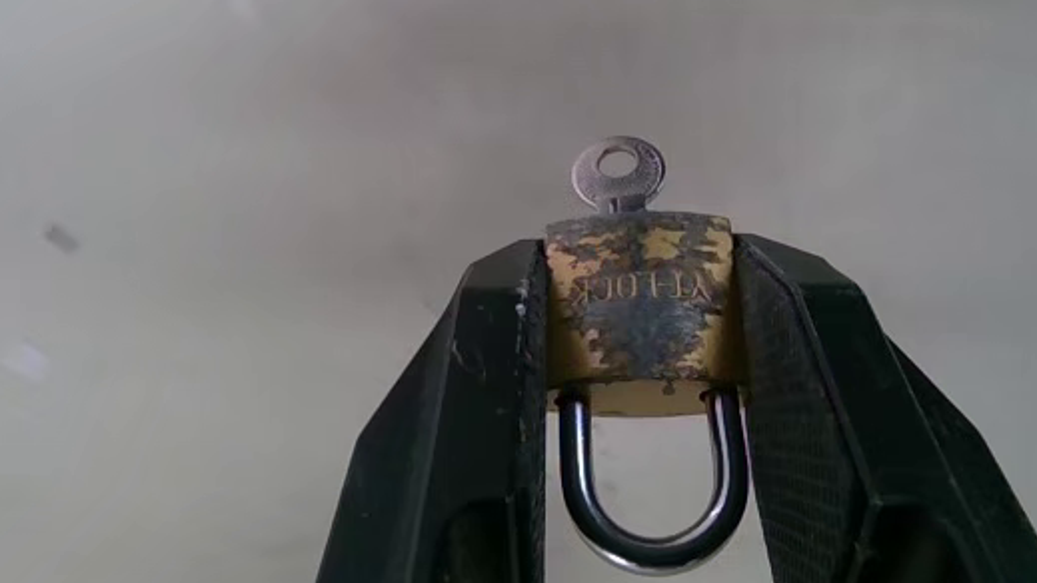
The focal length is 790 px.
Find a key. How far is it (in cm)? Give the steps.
Pixel: (618, 174)
Endpoints: (572, 175), (664, 175)
Span in pixels = 664 - 572 = 92 px
Actual span ≈ 1.2 cm
Distance = focal length * actual span / span in pixels = 790 * 1.2 / 92 = 10.3 cm
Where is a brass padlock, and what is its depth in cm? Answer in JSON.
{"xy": [640, 300], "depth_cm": 9.1}
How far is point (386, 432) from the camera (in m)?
0.070
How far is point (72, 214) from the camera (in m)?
0.144
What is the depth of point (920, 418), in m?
0.065
